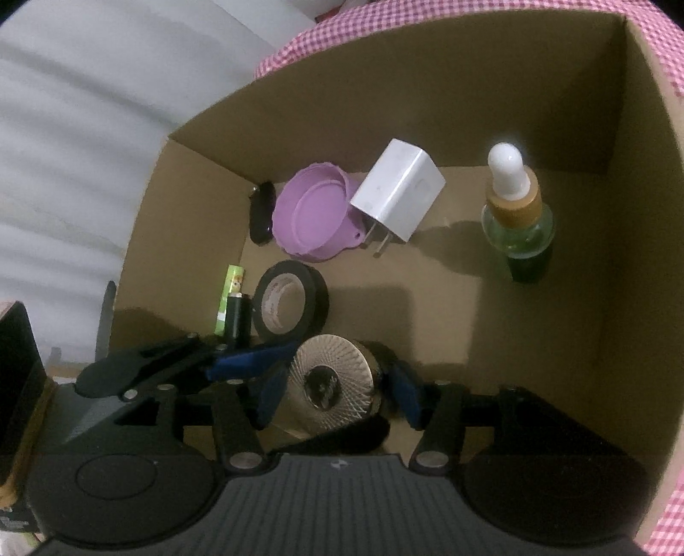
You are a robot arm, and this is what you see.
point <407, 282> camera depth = 186 millimetres
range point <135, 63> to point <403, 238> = 1134 millimetres
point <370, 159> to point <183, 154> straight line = 153 millimetres
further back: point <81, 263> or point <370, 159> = point <81, 263>
